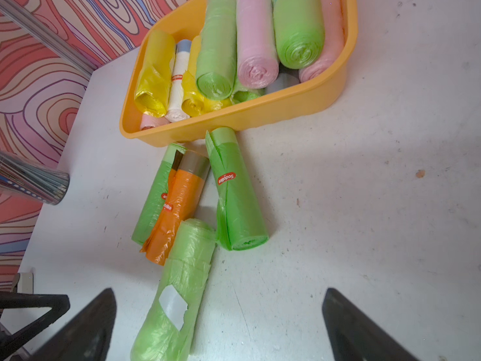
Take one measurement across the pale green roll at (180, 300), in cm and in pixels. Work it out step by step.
Real size ~ 5.2 cm
Endpoints: (157, 291), (198, 308)
Size in the image = sqrt((198 - 157)**2 + (308 - 291)**2) = 44 px
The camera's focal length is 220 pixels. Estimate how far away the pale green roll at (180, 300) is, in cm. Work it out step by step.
Distance from the camera = focal length * real size / size in the image = 220 * 5.2 / 44 = 26.0 cm
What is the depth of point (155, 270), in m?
0.330
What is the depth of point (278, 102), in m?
0.236
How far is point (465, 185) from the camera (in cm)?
18.4
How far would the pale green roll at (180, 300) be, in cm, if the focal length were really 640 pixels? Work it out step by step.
Distance from the camera = focal length * real size / size in the image = 640 * 5.2 / 44 = 75.6 cm
